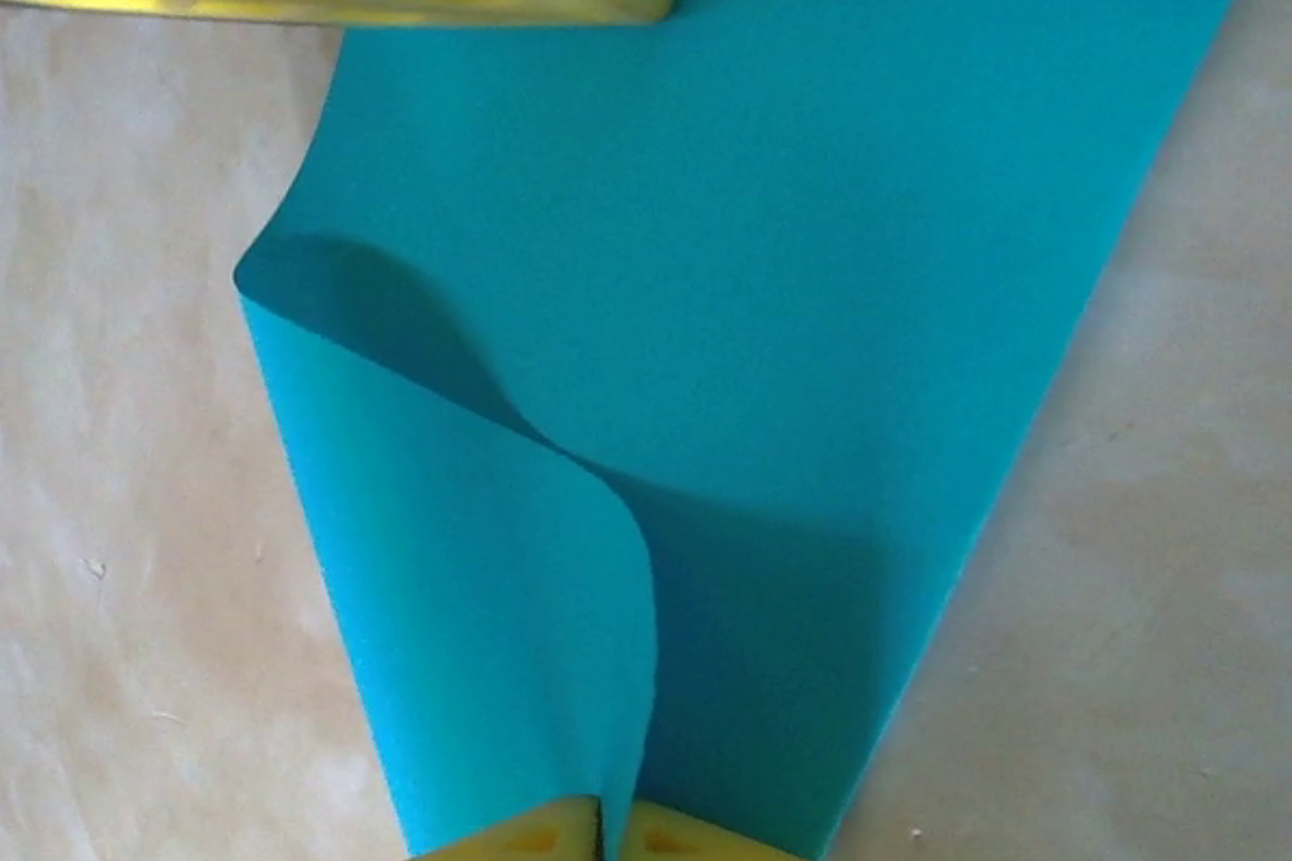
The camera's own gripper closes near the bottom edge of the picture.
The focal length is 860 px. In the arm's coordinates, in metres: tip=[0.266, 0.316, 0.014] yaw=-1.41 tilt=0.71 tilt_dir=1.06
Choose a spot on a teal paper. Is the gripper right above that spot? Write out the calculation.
Teal paper: at (664, 332)
Going straight down, the gripper lands at: (617, 830)
Offset right in the image: about 0.007 m
Offset up in the image: about 0.055 m
Image right, in the arm's axes = (cos(yaw), sin(yaw)) = (cos(-1.41), sin(-1.41)) = (0.160, -0.987)
Image up, in the arm's axes = (-sin(yaw), cos(yaw)) = (0.987, 0.160)
Move = offset right * image right + offset up * image up = 0.007 * (0.160, -0.987) + 0.055 * (0.987, 0.160) = (0.055, 0.002) m
New position = tip + move = (0.266, 0.316) + (0.055, 0.002) = (0.321, 0.318) m
Distance to move = sqrt(0.055^2 + 0.002^2) = 0.055 m
Lined up (within 0.02 m)? 0.055 >= 0.02, so no
